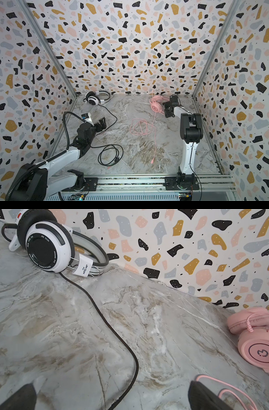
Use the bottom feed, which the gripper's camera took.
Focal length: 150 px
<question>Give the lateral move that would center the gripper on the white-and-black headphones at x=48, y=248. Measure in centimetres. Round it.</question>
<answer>12 centimetres left</answer>
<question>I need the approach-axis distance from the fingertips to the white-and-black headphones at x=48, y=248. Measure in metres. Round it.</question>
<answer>0.26 metres</answer>
